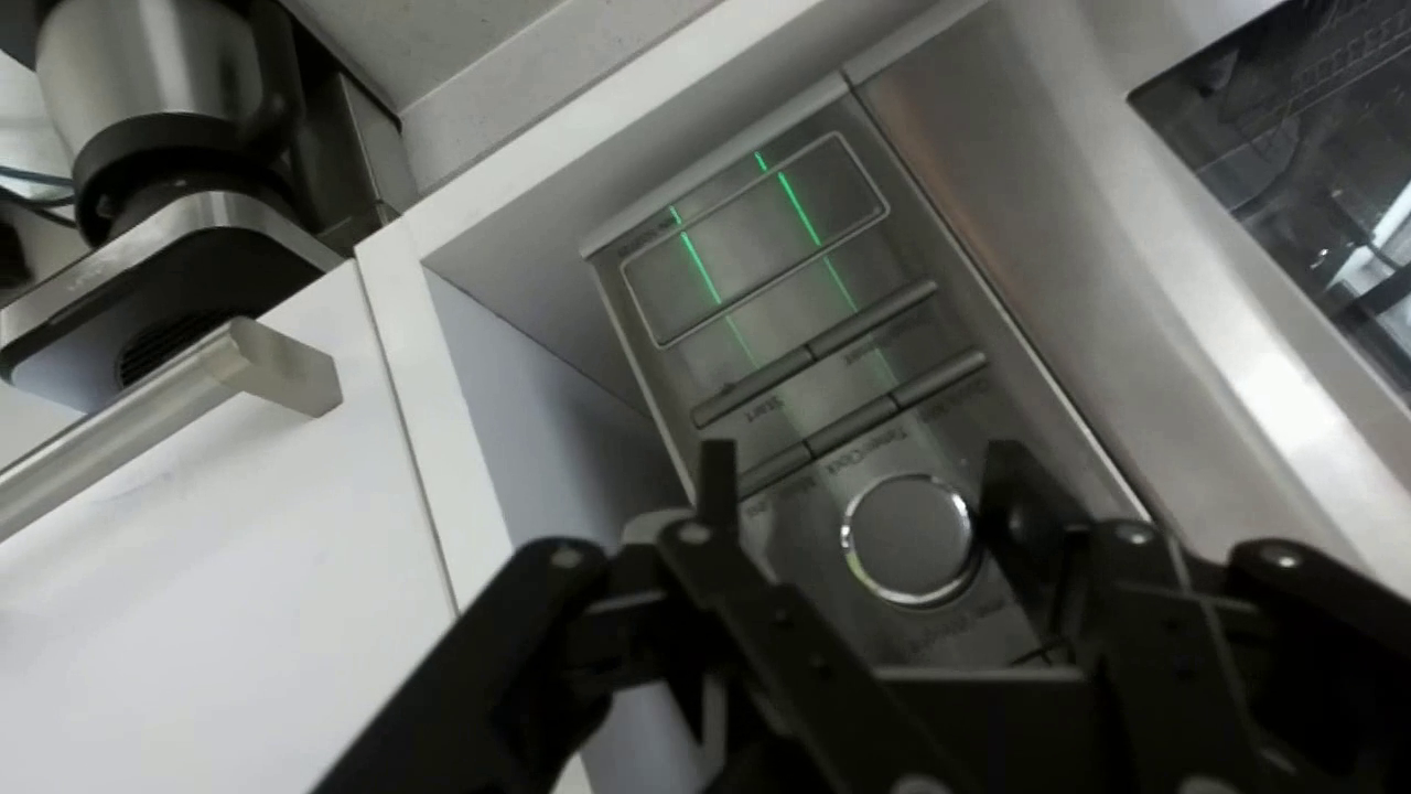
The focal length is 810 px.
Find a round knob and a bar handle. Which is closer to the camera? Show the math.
Round knob: pixel (908, 538), depth ≈ 16.4 cm
Bar handle: pixel (247, 360), depth ≈ 20.6 cm
Depths: 16.4 < 20.6
Answer: round knob
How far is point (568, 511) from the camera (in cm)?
23.7
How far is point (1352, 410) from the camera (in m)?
0.159
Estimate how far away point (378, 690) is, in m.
0.199
